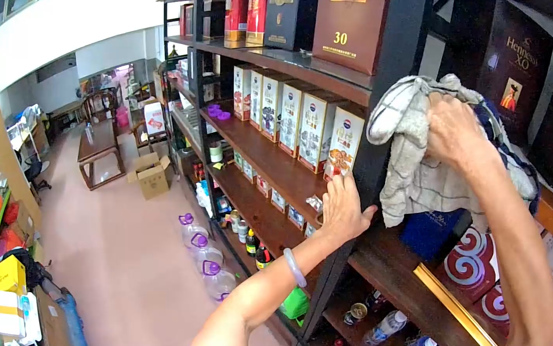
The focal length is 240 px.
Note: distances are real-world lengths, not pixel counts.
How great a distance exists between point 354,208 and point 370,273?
0.639ft

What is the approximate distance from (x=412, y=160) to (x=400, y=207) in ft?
0.317

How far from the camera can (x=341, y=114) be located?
58.5 centimetres

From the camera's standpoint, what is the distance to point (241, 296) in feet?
0.998

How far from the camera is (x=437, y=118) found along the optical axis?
22.2cm

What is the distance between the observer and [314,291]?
729 millimetres

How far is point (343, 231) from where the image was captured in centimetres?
37.1

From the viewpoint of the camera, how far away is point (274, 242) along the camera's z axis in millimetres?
954

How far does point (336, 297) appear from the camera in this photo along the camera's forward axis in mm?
672

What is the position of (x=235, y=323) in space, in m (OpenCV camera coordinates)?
(-0.059, 0.197, 0.272)

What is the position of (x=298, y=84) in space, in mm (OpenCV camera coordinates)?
(59, -257, 668)

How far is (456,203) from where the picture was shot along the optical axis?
0.258 meters

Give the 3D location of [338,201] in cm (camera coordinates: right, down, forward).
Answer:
(10.6, 4.9, 40.3)

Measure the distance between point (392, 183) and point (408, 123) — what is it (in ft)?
0.299

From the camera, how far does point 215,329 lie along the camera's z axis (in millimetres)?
246

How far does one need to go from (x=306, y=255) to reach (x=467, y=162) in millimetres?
259
